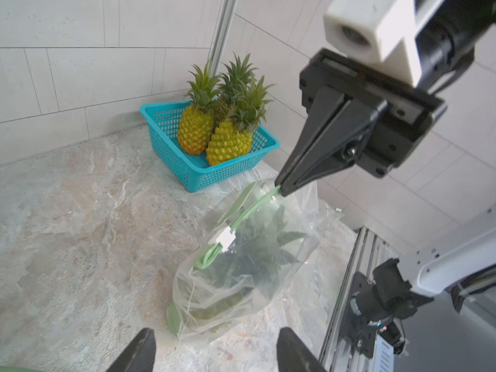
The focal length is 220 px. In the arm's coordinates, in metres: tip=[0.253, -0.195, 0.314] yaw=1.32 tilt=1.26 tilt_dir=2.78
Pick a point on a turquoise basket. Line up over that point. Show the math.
Turquoise basket: at (201, 172)
Spot straight below the gripper: below the image
Error right in the image ~ 0.027 m
Error up in the image ~ 0.360 m
Image right, in the arm's axes = (cos(yaw), sin(yaw)) = (cos(1.32), sin(1.32)) = (0.248, 0.969)
Image up, in the arm's axes = (-sin(yaw), cos(yaw)) = (-0.969, 0.248)
Move = error right * image right + error up * image up = 0.027 * (0.248, 0.969) + 0.360 * (-0.969, 0.248) = (-0.342, 0.115) m
New position = tip + move = (0.253, -0.195) + (-0.342, 0.115) = (-0.089, -0.080) m
Distance to move = sqrt((-0.342)**2 + 0.115**2) = 0.361 m
Lined up before the move (within 0.02 m)? 0.361 >= 0.02, so no
